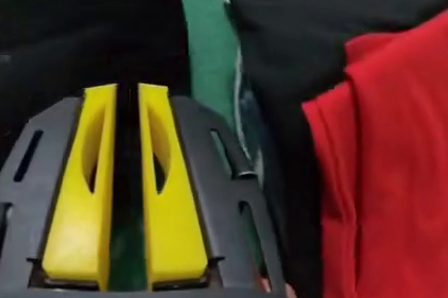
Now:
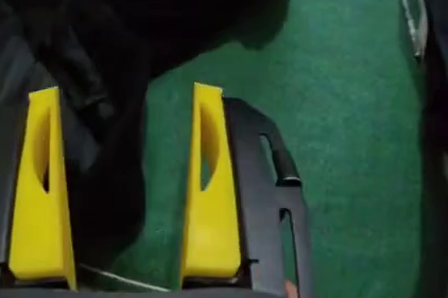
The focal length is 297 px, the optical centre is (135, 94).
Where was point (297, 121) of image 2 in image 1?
out of view
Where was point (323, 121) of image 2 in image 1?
out of view
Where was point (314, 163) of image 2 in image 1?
out of view
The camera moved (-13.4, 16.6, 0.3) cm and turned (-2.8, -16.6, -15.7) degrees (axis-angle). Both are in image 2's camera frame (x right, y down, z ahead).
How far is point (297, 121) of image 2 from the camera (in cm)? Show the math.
Match in image 1: out of view, so can't triangulate
Estimated depth ≈ 24.3 cm
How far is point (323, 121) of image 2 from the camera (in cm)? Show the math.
Match in image 1: out of view, so can't triangulate
Estimated depth ≈ 23.6 cm
